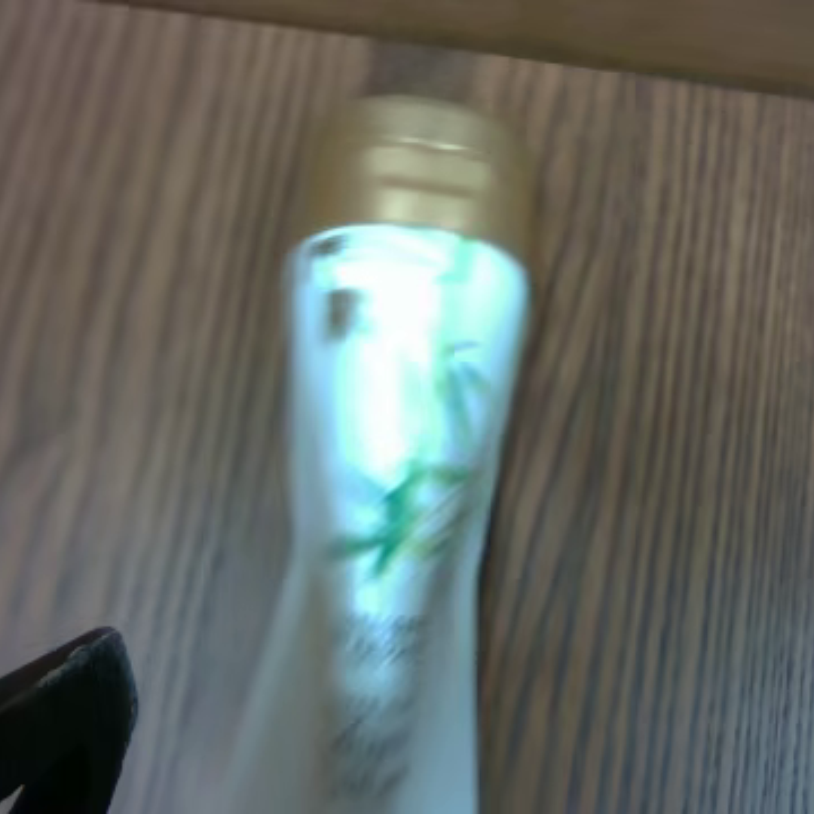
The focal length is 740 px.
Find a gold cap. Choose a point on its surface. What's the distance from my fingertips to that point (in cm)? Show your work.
Where the fingertips would meet: at (482, 673), depth ≈ 9.5 cm
Gold cap: at (419, 177), depth ≈ 13.4 cm
Forward = object depth − fingertip depth = 13.4 − 9.5 = 3.9 cm
Right of the fingertips ≈ -1.2 cm
Down from the fingertips ≈ -7.6 cm
Distance = √(forward² + right² + down²) = √(3.9² + (-1.2)² + (-7.6)²) = 8.6 cm
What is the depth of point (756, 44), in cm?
18.2
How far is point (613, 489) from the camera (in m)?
0.17
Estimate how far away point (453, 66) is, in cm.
19.2
